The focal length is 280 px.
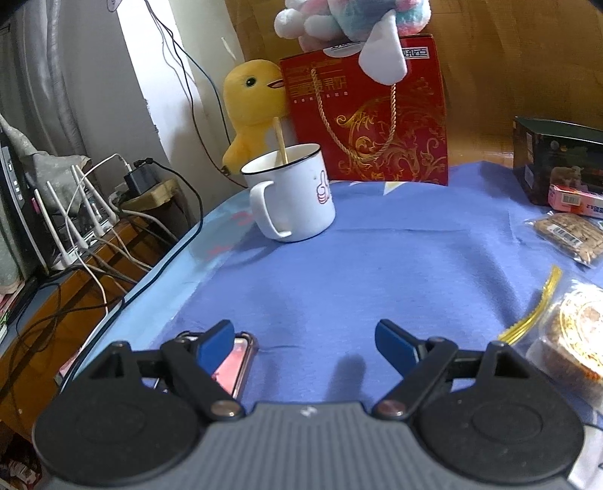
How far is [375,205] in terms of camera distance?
1.020ft

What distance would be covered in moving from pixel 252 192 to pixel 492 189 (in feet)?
0.91

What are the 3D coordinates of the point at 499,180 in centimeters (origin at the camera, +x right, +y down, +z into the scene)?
(24.8, -10.0, 29.2)

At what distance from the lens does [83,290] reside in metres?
0.38

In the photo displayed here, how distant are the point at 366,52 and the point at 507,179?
23.9cm

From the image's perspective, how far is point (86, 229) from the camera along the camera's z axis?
0.44 meters

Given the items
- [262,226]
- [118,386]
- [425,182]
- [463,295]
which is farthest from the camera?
[425,182]

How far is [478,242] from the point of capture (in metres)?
0.21

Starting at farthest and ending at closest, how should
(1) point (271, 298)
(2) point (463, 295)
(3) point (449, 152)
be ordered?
(3) point (449, 152), (1) point (271, 298), (2) point (463, 295)

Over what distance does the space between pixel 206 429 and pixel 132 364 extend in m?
0.04

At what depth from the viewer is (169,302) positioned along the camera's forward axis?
27.1cm

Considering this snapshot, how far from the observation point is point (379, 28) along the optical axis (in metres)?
0.22

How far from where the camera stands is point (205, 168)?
57.1 cm

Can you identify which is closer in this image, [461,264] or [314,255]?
[461,264]

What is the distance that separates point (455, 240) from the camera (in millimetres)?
224

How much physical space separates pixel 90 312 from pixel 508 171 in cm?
72.2

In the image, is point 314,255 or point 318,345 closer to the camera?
point 318,345

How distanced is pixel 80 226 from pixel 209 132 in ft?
1.16

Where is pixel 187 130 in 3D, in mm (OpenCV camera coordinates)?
(-257, -272, 518)

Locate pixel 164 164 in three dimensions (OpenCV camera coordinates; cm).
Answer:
(-29.4, -19.1, 49.7)

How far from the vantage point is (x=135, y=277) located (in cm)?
45.8

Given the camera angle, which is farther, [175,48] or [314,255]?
[175,48]

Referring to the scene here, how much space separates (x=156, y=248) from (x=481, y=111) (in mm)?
661
